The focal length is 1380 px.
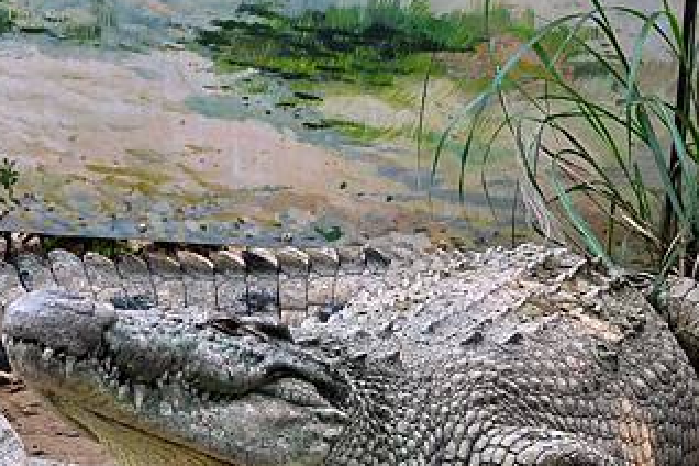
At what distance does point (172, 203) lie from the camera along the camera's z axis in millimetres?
6278

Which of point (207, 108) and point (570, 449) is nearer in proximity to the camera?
point (570, 449)

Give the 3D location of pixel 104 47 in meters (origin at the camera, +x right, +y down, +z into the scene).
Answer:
(-1.13, -0.85, 6.33)

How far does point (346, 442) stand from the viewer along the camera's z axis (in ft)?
8.76

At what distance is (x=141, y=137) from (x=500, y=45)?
1.66 m

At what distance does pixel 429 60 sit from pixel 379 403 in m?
3.58

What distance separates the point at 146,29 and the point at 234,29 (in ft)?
1.33

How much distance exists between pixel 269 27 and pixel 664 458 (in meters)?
3.38

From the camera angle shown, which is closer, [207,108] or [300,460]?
[300,460]

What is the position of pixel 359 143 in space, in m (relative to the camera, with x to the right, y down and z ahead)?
(0.04, -0.40, 6.22)

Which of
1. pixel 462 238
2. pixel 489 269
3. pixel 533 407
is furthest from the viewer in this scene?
pixel 462 238

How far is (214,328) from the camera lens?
98.3 inches

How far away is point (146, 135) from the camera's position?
6.30 metres

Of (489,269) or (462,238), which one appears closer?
(489,269)

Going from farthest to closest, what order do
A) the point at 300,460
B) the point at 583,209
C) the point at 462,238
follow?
1. the point at 462,238
2. the point at 583,209
3. the point at 300,460

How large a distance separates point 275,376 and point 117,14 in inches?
161

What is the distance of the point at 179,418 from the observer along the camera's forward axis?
7.77ft

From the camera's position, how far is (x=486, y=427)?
2934 mm

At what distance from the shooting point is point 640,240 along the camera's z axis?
4346 millimetres

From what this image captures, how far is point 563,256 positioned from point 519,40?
2486 millimetres

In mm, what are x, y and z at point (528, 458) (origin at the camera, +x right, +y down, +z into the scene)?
(373, 470, 2890)

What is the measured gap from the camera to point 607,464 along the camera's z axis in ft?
9.80

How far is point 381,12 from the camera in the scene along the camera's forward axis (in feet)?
20.5
